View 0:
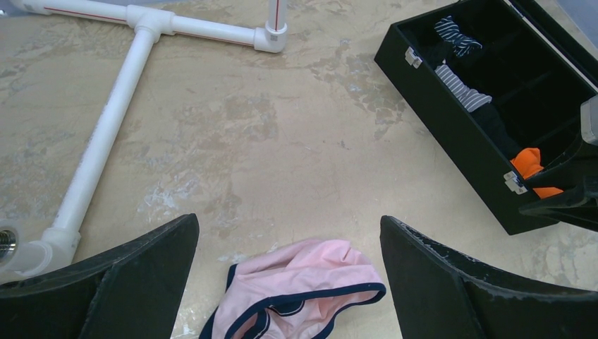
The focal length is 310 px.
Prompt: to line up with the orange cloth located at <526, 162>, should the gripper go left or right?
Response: right

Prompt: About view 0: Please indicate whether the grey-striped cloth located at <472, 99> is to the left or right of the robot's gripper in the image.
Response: right

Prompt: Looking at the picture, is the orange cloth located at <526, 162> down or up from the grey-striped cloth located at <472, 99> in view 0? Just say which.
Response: down

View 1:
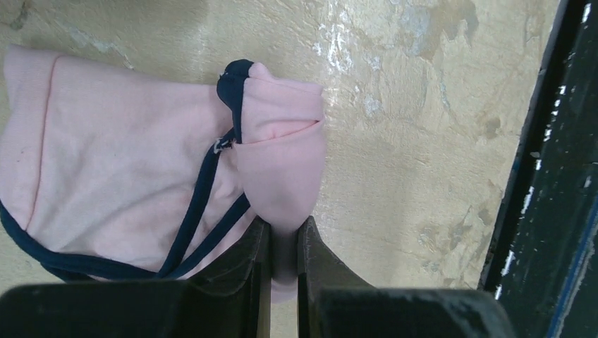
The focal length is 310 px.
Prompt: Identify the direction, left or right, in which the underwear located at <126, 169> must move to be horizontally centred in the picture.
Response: right

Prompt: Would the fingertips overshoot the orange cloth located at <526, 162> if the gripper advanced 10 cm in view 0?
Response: No

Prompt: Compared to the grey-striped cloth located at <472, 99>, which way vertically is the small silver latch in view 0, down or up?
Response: down

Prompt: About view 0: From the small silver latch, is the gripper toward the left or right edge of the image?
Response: left

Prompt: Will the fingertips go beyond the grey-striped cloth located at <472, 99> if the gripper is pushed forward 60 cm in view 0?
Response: Yes

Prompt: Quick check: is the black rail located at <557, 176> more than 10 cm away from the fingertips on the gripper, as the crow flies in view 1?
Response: Yes

